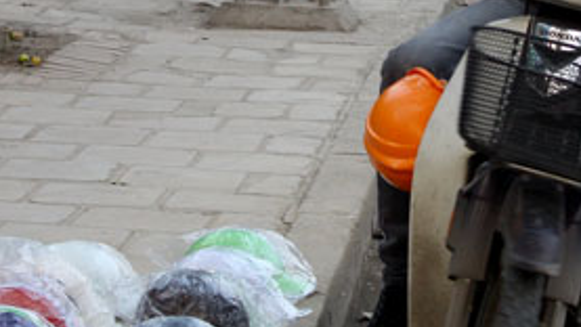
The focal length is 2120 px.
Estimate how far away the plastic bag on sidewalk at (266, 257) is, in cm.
500.4
